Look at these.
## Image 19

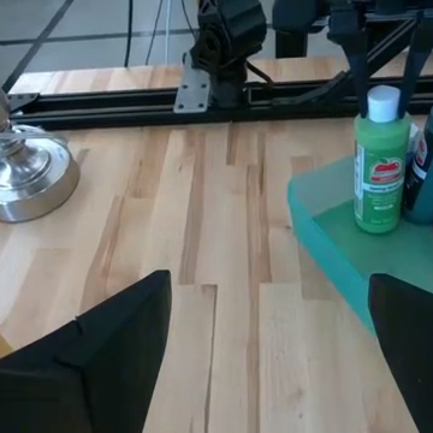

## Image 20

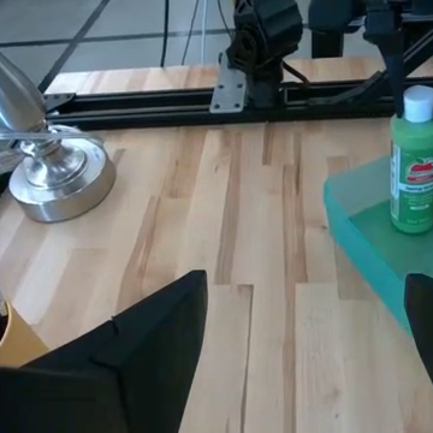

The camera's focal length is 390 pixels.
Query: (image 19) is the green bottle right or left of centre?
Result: right
